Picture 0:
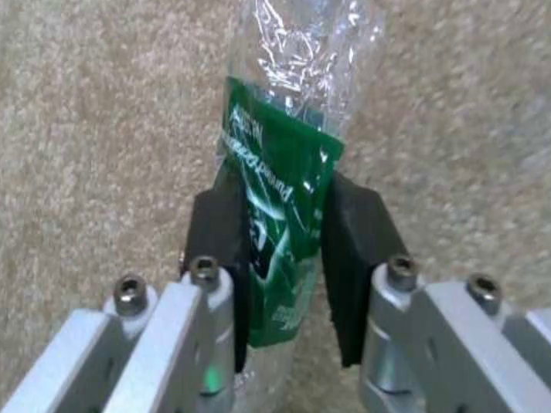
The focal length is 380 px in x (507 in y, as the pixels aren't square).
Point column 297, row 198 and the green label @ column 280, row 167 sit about 0.9 cm from each other.
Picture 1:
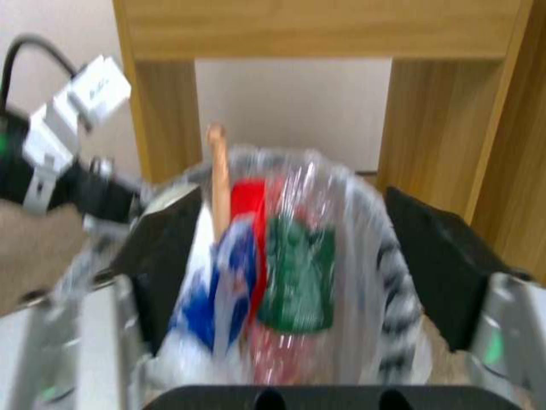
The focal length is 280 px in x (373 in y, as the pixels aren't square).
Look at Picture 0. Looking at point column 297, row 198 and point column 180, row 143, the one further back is point column 180, row 143.
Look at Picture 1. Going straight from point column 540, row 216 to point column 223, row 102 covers 79.5 cm.
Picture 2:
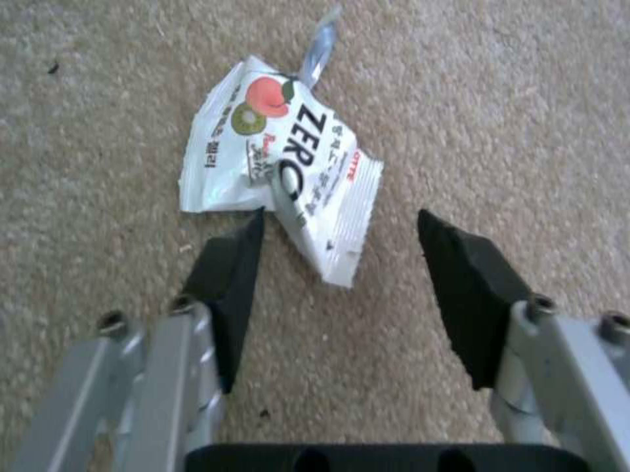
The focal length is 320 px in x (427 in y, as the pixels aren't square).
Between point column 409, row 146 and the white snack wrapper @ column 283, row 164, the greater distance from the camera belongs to point column 409, row 146.
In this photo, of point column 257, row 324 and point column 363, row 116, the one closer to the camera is point column 257, row 324.
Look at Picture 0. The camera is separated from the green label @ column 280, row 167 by 11.0 cm.
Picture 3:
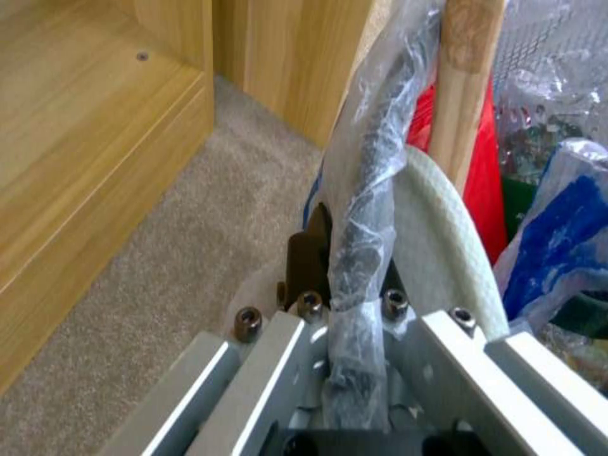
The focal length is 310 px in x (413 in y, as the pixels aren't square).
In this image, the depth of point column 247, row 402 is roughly 6.7 cm.
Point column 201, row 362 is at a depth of 7.7 cm.
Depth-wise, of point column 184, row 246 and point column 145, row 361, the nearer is point column 145, row 361.
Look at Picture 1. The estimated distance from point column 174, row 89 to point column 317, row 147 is 54.8 cm.
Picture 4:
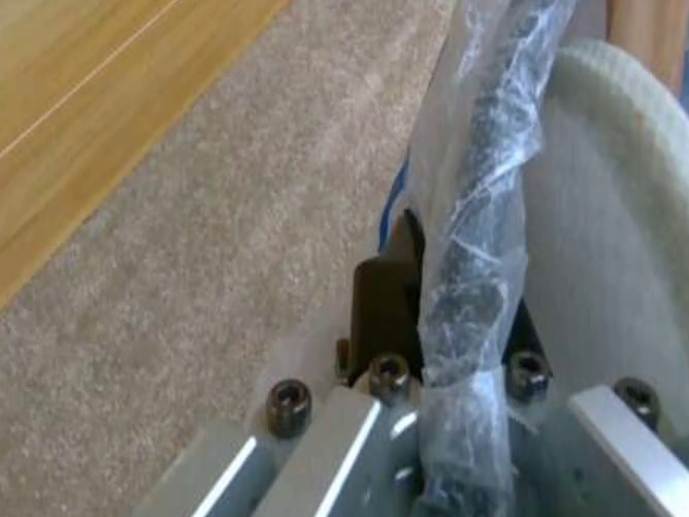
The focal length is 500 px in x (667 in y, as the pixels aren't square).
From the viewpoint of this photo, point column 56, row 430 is 33.4 cm away.
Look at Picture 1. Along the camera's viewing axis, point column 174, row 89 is 53.8 cm out.
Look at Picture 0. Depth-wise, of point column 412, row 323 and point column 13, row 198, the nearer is point column 412, row 323.
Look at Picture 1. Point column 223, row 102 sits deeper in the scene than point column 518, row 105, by 39.4 cm.
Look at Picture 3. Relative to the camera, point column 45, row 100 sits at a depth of 32.4 cm.
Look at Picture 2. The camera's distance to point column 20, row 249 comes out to 11.2 cm.
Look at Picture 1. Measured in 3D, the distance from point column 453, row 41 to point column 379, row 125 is 57.0 cm.
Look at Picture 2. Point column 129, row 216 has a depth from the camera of 12.3 cm.
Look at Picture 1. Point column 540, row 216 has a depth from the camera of 46.8 cm.
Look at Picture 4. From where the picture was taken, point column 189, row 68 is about 42.8 cm away.
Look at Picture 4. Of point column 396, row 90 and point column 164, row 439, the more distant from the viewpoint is point column 396, row 90.
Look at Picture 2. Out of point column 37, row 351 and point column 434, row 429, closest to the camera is point column 37, row 351.
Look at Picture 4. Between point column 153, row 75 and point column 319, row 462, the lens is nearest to point column 319, row 462.
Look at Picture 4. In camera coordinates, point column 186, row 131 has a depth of 44.3 cm.
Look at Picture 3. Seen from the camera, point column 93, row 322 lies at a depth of 33.4 cm.
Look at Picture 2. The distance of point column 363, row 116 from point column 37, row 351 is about 14.9 cm.
